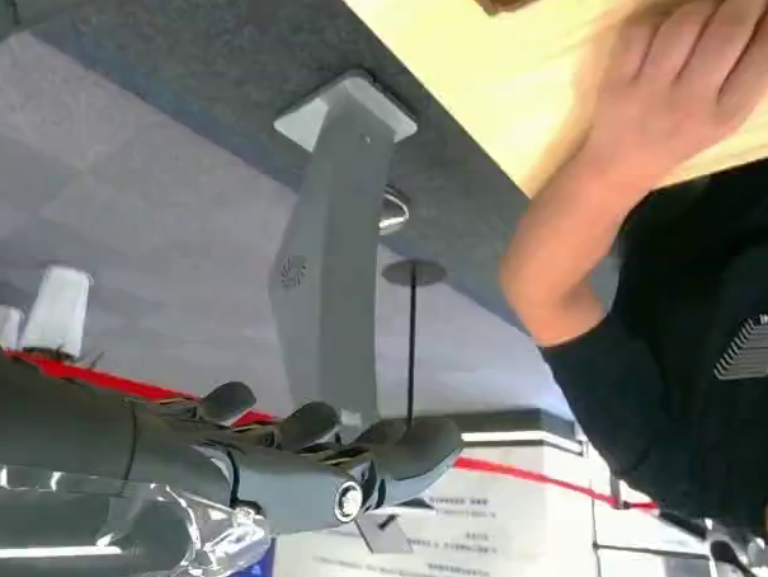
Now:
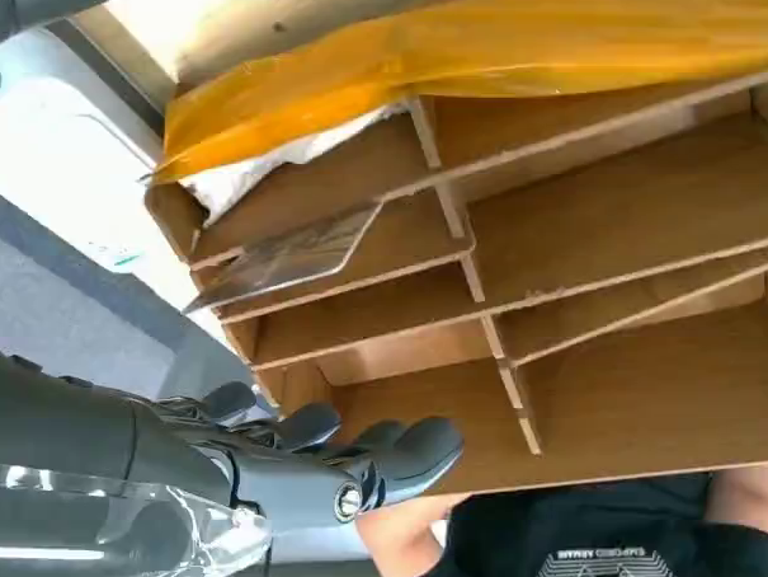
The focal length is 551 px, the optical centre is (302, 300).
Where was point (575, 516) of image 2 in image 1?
out of view
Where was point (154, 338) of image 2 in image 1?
[279, 182]
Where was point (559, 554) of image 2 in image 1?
[762, 319]
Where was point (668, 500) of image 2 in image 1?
out of view
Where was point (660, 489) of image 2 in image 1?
out of view
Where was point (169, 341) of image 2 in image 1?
[294, 183]
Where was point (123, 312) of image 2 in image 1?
[246, 155]
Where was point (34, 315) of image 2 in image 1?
[164, 170]
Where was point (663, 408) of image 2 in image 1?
out of view
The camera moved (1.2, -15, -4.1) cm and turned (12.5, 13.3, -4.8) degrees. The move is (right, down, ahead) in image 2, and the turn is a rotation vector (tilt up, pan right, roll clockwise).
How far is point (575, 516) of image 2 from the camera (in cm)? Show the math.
In image 1: out of view, so can't triangulate
Depth ≈ 78.6 cm
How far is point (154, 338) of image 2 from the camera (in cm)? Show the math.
In image 1: (279, 182)
Lens distortion: small
With the camera's turn undone = (279, 182) rotated by (-12.5, -13.3, 4.8) degrees = (154, 295)
Disparity in y = 295 - 338 = -43 px
Pixels from centre = 295 - 300 = -5 px
Depth = (focal length * move down - pixels from centre * move ahead) / disparity = (551 * (-15) - (-5) * (-4.1)) / (-43) = (-8265 - 20.5) / (-43) = -8285.5 / (-43) = 192.7 cm
